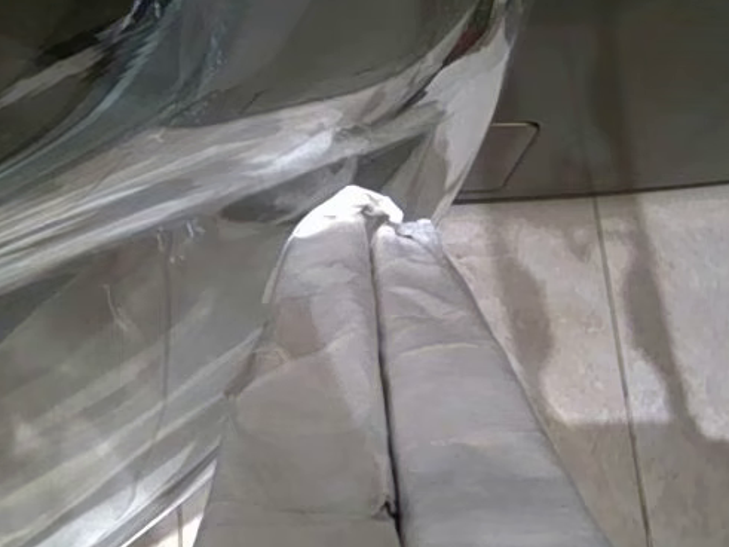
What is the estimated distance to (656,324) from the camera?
2.487 feet

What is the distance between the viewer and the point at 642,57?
56.9cm

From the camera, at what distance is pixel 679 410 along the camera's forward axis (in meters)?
0.738

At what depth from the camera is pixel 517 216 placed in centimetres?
77.5

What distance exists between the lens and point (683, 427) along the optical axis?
0.734m

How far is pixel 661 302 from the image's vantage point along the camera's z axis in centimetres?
76.5

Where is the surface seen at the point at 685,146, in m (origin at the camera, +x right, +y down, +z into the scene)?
(0.224, -0.090, 0.705)

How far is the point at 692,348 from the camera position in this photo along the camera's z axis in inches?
29.72

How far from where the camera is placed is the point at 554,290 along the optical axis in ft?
2.487

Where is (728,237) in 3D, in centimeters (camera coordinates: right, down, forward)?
(28.4, -2.8, 78.8)

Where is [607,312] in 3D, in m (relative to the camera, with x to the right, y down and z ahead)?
(0.183, 0.031, 0.757)

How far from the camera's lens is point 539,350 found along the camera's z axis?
0.741 meters
